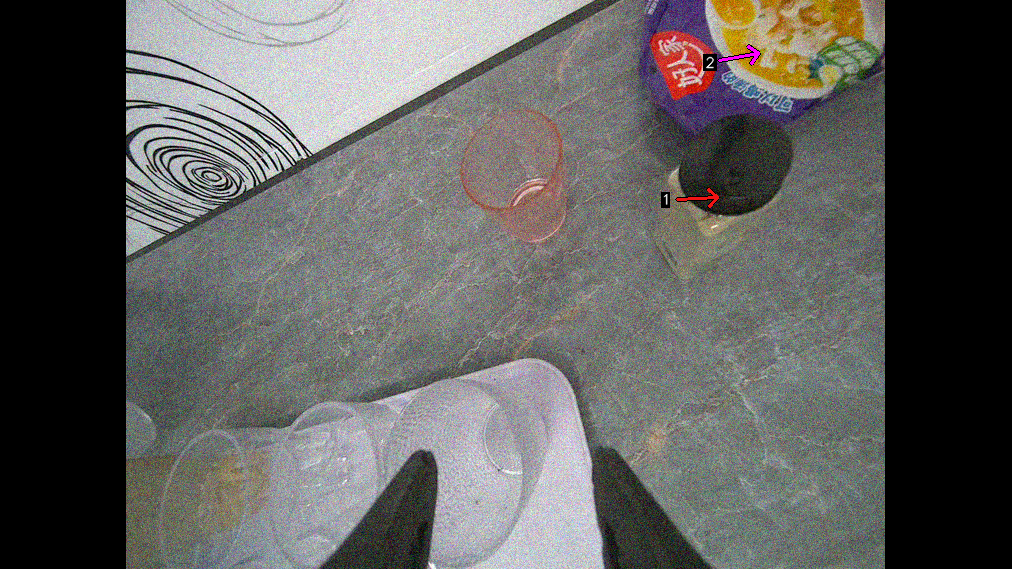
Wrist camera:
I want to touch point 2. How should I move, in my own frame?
Right: 19.5 centimeters, up: 12.5 centimeters, forward: 23.2 centimeters.
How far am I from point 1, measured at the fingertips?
13.7 centimeters.
